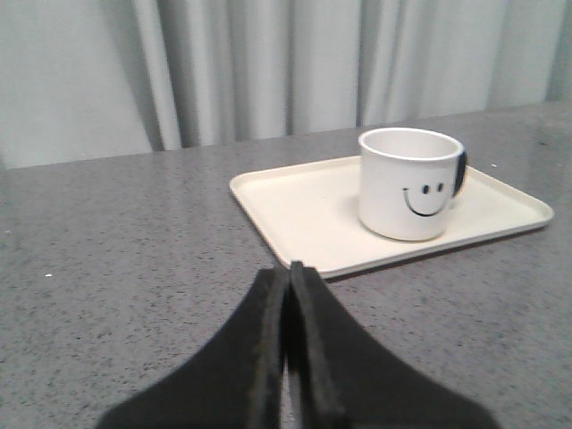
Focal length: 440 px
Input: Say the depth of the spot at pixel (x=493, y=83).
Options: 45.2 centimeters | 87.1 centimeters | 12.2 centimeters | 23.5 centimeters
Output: 87.1 centimeters
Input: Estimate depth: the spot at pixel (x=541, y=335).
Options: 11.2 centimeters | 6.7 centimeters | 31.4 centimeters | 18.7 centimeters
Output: 31.4 centimeters
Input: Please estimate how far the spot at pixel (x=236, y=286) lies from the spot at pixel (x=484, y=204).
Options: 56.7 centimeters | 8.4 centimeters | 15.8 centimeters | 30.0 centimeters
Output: 30.0 centimeters
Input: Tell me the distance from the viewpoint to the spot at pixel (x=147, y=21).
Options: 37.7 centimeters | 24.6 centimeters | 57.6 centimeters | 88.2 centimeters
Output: 57.6 centimeters
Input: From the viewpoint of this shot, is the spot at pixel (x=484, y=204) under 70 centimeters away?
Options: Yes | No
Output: Yes
